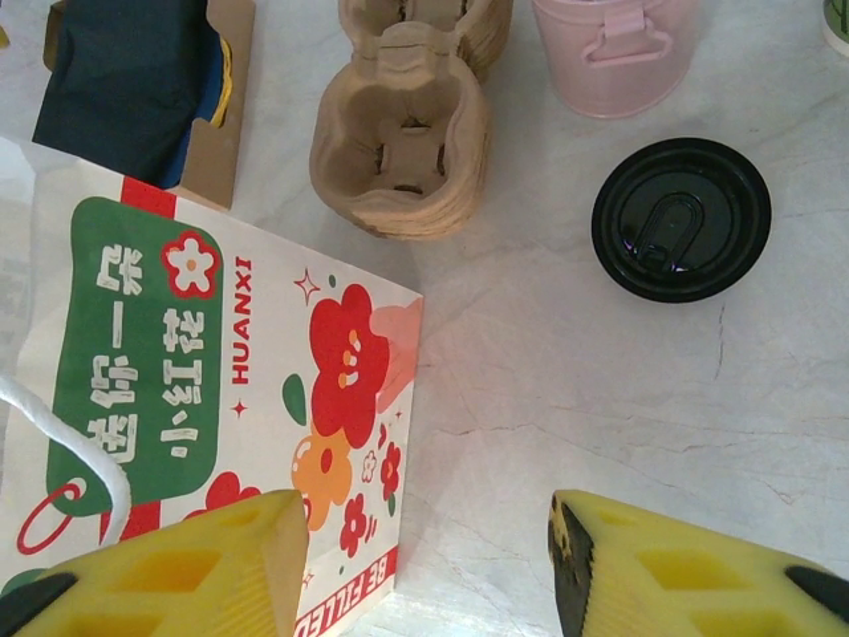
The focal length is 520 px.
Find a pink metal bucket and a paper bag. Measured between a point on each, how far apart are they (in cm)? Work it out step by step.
Pink metal bucket: pixel (620, 53), depth ≈ 28.1 cm
Paper bag: pixel (234, 361), depth ≈ 20.1 cm
Difference in the image plane ≈ 24.2 cm
Depth difference = 28.1 - 20.1 = 8.0 cm
Straight-line distance = √(difference in the image plane² + depth difference²) = √(24.2² + 8.0²) = 25.5 cm
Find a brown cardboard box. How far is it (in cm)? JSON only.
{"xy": [207, 182], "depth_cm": 43.9}
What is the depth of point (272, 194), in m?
0.451
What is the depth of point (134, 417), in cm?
16.2
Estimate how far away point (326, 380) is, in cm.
26.1
